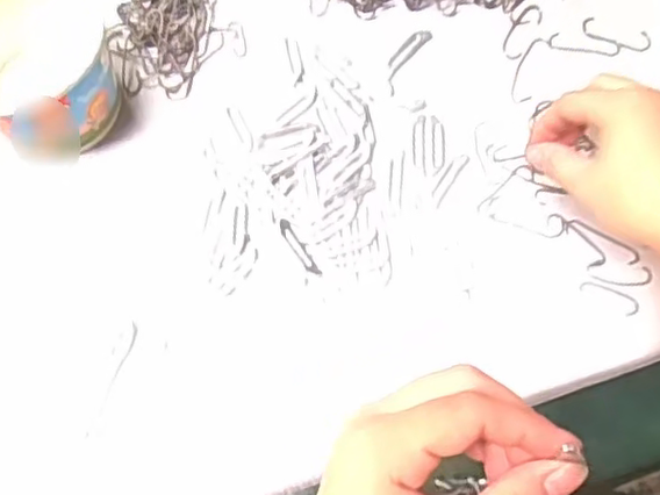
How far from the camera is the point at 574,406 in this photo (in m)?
1.20

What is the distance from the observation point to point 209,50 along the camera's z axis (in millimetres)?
470

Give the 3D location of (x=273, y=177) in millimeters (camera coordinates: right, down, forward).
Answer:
(-34, -42, 442)

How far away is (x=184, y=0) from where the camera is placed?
474mm

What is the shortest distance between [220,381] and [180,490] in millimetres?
62

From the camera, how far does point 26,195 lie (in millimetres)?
450

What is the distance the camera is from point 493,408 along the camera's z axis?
0.787 ft

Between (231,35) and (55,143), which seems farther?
(231,35)

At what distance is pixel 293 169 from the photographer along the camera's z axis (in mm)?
443

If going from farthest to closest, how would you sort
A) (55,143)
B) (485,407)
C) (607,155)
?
(55,143) → (607,155) → (485,407)

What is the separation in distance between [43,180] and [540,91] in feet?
1.03

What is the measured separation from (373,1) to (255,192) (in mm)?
151

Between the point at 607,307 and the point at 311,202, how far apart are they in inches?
7.03

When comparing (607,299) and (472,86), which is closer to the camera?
(607,299)

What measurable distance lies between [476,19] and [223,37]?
0.16 metres

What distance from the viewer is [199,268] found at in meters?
0.43

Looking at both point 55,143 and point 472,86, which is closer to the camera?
point 55,143

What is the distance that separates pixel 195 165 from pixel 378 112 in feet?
0.39

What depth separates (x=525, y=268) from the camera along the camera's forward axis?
1.417 feet

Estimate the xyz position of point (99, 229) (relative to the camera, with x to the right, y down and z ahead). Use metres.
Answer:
(-0.139, -0.011, 0.439)

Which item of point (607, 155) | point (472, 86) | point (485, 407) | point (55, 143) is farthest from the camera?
point (472, 86)

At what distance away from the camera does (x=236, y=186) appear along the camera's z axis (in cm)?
44.1

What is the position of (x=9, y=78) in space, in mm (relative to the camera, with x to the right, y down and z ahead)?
(-200, -106, 453)
